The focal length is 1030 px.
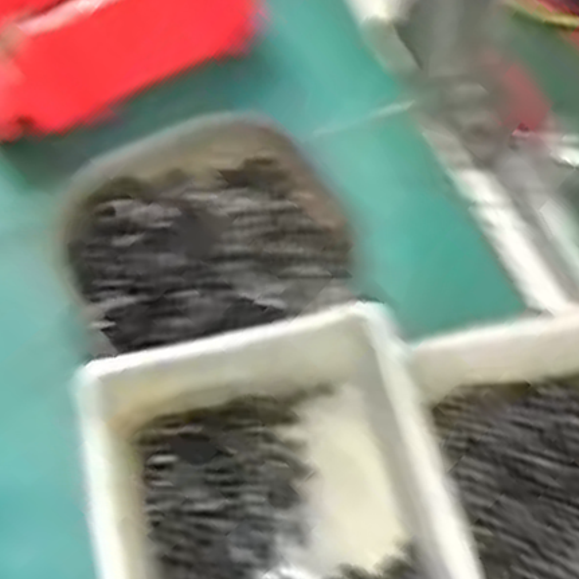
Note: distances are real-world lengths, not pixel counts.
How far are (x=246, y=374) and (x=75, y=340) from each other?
0.094 metres

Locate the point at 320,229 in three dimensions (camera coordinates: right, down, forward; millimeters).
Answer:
(17, -31, 543)

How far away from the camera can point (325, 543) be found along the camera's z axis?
0.460 m

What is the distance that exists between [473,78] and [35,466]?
1.026 ft

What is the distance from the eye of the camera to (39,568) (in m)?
0.461

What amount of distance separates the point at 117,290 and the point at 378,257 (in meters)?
0.170

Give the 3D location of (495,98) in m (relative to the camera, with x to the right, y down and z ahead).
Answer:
(0.115, -0.106, 0.582)

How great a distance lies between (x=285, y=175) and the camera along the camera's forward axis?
565 millimetres

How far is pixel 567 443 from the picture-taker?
46.8cm

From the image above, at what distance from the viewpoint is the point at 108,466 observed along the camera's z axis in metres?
0.447

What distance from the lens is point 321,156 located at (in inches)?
24.08

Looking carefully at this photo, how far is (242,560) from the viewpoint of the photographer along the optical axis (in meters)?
0.445

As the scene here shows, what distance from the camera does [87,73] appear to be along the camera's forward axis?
0.587 m

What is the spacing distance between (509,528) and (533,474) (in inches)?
1.25

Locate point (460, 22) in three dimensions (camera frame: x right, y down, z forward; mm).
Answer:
(91, -141, 556)

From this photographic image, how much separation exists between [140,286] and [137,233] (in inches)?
1.32

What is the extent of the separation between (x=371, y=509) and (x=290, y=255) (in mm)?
141

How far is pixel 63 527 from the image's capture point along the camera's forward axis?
1.538ft
